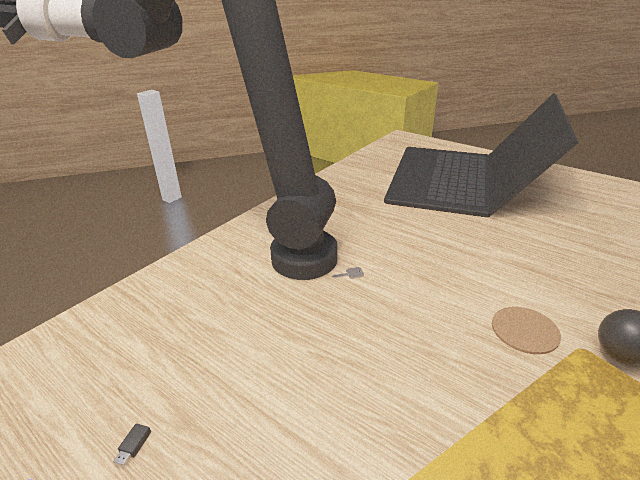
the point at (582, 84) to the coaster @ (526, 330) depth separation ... 262.8 cm.
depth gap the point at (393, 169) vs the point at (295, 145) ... 43.8 cm.
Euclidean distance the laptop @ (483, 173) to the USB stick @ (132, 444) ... 85.0 cm.
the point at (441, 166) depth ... 101.1 cm.
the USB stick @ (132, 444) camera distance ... 44.5 cm.
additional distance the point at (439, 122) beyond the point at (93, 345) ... 246.5 cm.
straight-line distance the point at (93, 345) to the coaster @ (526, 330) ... 57.5 cm.
